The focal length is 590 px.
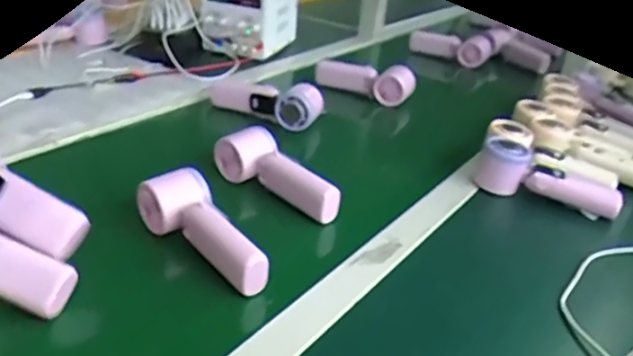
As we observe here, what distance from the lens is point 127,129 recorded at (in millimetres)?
794

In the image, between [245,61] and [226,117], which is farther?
[245,61]

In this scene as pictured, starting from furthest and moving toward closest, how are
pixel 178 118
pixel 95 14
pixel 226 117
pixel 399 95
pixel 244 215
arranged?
pixel 95 14 → pixel 399 95 → pixel 226 117 → pixel 178 118 → pixel 244 215

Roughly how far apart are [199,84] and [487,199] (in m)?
0.513

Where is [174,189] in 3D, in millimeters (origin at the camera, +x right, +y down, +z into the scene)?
(-136, 11, 571)

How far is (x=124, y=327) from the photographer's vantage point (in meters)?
0.548

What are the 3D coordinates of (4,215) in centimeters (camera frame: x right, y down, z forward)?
(-25.6, 3.1, 48.6)

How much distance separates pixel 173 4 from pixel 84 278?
2.080 feet

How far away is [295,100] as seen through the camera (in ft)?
2.771

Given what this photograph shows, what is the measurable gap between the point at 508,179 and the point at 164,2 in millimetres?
673

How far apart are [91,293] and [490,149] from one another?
18.99 inches

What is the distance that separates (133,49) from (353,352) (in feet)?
2.491

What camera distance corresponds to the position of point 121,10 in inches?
48.17

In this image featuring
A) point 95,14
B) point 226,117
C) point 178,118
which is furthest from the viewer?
point 95,14

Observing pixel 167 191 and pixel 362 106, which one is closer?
pixel 167 191

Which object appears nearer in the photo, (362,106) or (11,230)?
(11,230)

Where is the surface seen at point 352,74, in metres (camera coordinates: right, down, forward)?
(0.065, -0.185, 1.057)

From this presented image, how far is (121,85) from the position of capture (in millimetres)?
932

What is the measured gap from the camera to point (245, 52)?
1127mm

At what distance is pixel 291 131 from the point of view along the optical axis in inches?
34.04

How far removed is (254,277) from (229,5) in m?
0.725

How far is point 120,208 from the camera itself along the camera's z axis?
2.154 feet

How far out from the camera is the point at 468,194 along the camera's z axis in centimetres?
72.6
